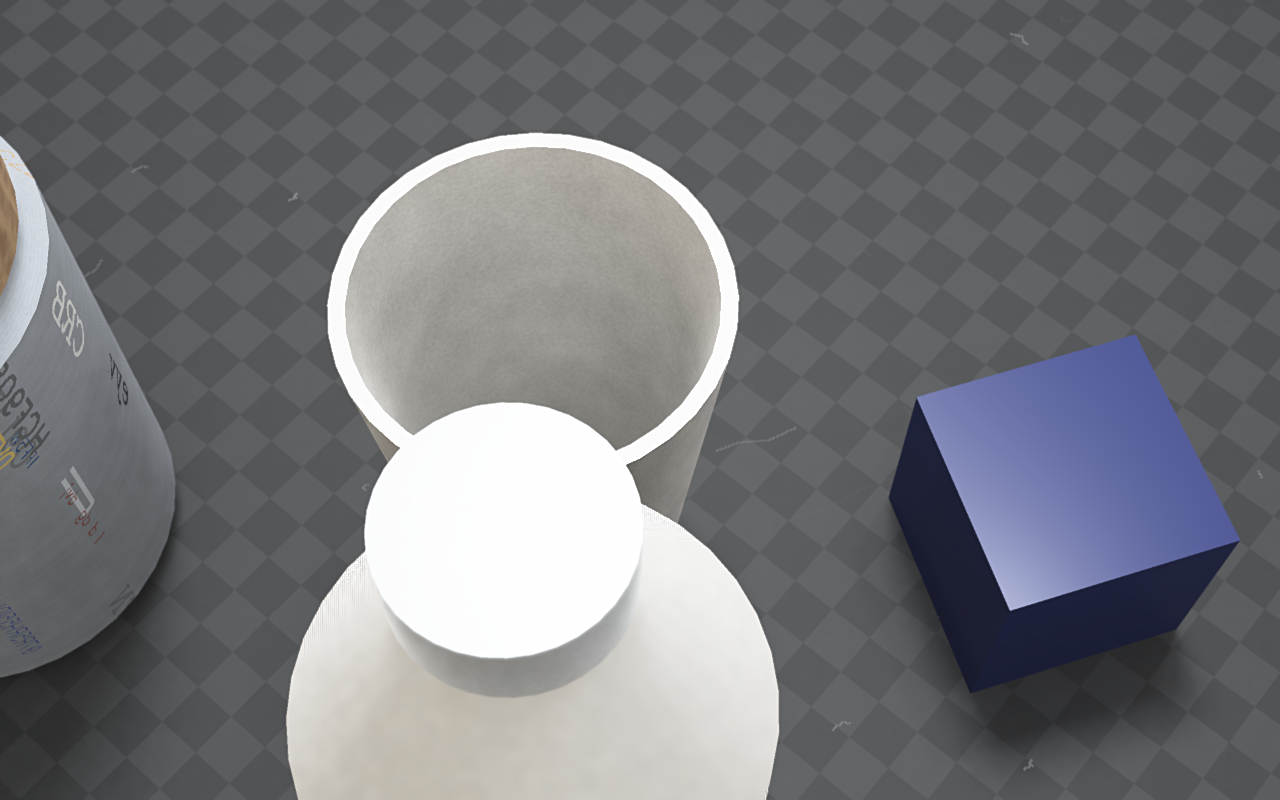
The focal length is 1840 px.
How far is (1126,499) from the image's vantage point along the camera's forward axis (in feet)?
1.196

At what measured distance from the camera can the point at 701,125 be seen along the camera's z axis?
467 millimetres

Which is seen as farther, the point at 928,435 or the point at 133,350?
the point at 133,350

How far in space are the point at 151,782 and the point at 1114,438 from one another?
212 mm

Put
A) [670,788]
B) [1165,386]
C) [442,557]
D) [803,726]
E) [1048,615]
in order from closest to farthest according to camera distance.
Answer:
[442,557]
[670,788]
[1048,615]
[803,726]
[1165,386]

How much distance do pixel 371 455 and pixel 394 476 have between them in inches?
8.86

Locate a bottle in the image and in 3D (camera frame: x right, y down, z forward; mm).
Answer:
(529, 635), at (-12, 25, 193)

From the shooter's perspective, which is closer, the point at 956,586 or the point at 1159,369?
the point at 956,586

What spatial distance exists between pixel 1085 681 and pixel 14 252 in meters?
0.236

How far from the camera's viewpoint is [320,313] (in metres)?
0.442

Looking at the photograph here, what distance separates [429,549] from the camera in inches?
7.77

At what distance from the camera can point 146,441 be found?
1.276 feet

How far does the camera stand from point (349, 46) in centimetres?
47.9

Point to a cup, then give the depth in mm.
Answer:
(540, 301), 379 mm

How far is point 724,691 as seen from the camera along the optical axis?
9.32 inches

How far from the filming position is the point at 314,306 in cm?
44.2

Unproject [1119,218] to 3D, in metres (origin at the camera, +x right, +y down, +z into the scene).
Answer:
(0.118, -0.045, 0.454)

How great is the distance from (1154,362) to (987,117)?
7.9 cm

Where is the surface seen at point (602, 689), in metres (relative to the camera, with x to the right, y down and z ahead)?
(-0.004, 0.034, 0.215)
